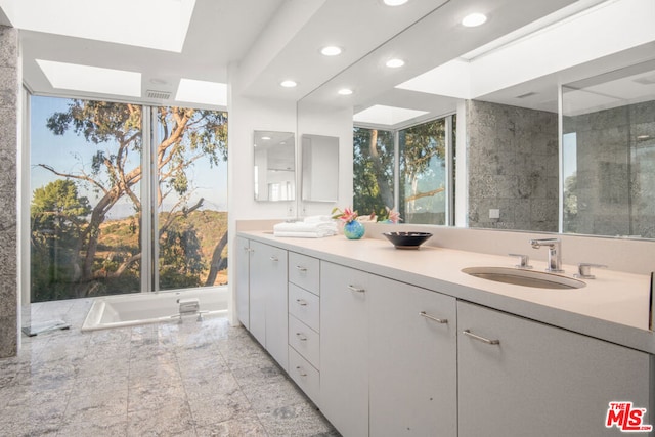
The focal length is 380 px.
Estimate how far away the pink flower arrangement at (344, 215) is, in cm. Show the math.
Edges: (331, 215), (357, 215)
True size ≈ 18.5 cm
Size in the image = 357 − 331 = 26 px
Depth = focal length × true size / size in the image = 380 × 18.5 / 26 = 270.4 cm
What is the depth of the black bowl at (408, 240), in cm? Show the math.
Edges: (383, 234), (432, 234)
True size ≈ 25.6 cm
Size in the image = 432 − 383 = 49 px
Depth = focal length × true size / size in the image = 380 × 25.6 / 49 = 198.5 cm
